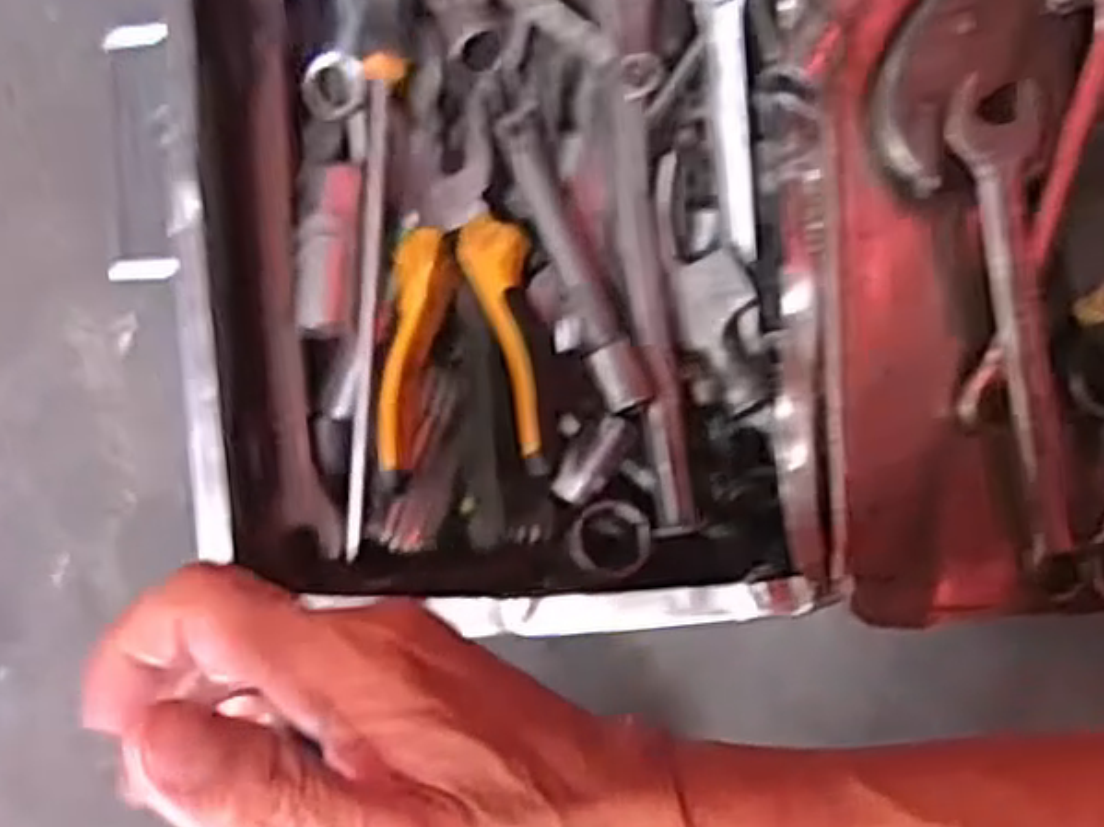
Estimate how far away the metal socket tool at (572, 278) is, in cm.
49.5
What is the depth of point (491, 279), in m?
0.480
